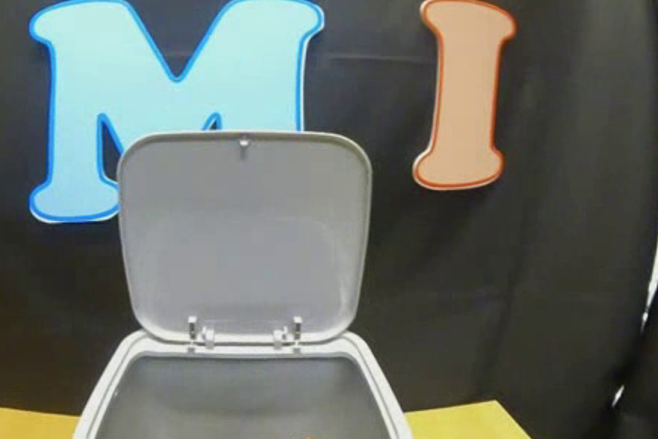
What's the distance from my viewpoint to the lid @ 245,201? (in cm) Looks like 34.6 centimeters.
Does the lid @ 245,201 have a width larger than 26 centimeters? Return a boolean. False
